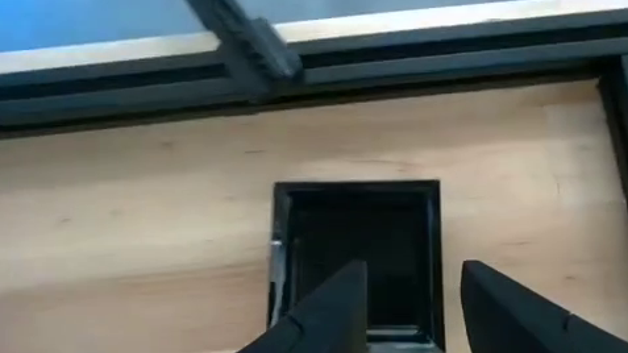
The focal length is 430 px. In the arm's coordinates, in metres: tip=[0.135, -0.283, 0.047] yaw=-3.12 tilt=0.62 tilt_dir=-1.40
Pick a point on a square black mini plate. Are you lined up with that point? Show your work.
Square black mini plate: at (360, 250)
Spot straight below the gripper: (422, 286)
Offset right in the image ≈ -0.024 m
Offset up in the image ≈ 0.014 m
Image right, in the arm's axes = (cos(yaw), sin(yaw)) = (cos(-3.12), sin(-3.12)) = (-1.000, -0.022)
Image up, in the arm's axes = (-sin(yaw), cos(yaw)) = (0.022, -1.000)
Move = offset right × image right + offset up × image up = -0.024 × (-1.000, -0.022) + 0.014 × (0.022, -1.000) = (0.024, -0.013) m
New position = tip + move = (0.135, -0.283) + (0.024, -0.013) = (0.159, -0.296) m
Length of the move = √(0.024² + (-0.013)²) = 0.027 m
Lined up (within 0.02 m)? 0.027 ≥ 0.02, so no
